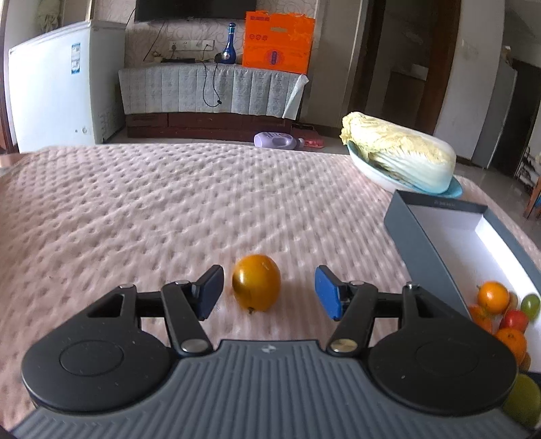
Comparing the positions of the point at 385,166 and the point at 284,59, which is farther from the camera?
the point at 284,59

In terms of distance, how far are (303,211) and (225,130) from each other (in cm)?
145.0

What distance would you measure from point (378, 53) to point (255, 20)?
232.0cm

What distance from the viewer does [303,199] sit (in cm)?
28.1

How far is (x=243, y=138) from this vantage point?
5.302ft

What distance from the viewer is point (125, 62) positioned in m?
1.52

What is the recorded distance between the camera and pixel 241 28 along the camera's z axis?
1460 mm

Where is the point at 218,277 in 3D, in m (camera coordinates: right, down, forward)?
(-0.027, 0.035, 0.128)

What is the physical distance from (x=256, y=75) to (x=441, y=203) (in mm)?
1418

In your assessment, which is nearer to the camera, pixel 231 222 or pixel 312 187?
pixel 231 222

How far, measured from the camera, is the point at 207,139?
1602mm

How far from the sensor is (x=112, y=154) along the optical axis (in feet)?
1.05

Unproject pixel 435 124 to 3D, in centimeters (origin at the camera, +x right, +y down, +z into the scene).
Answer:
(168.2, -89.0, 204.0)

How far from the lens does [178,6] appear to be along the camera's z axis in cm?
128.9

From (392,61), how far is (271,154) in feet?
11.29

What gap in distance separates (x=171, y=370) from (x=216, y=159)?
11.84 inches

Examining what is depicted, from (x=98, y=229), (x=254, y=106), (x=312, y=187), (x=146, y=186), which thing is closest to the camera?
(x=98, y=229)

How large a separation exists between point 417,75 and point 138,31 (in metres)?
2.91

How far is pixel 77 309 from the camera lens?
129 millimetres

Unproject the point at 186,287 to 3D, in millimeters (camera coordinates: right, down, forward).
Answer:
(-35, 32, 99)

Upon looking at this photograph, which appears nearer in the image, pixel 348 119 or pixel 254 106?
pixel 348 119

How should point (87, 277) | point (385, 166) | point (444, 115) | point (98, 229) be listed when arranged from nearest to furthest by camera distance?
point (87, 277) → point (98, 229) → point (385, 166) → point (444, 115)

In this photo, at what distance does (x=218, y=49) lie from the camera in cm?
158.9
